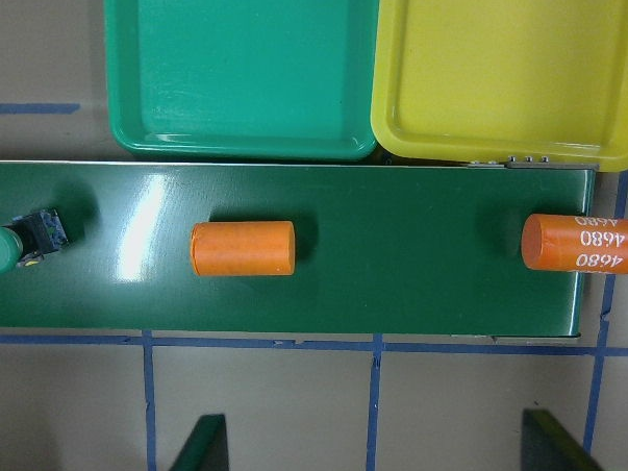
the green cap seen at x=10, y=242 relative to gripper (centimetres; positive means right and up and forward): [-26.7, 3.8, 22.2]
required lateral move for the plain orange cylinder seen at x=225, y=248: left
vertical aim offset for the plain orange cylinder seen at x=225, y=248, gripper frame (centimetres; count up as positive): 3.2
